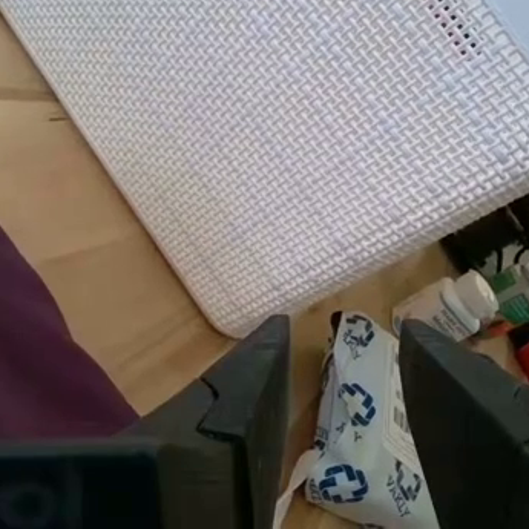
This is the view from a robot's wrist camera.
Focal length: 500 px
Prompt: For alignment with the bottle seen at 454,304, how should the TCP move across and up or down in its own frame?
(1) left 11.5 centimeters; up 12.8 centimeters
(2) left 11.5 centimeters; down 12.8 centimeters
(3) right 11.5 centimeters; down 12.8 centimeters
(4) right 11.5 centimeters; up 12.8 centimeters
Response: (3) right 11.5 centimeters; down 12.8 centimeters

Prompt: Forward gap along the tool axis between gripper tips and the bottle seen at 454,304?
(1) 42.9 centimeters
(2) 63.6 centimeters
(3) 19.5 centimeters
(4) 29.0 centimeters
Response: (4) 29.0 centimeters

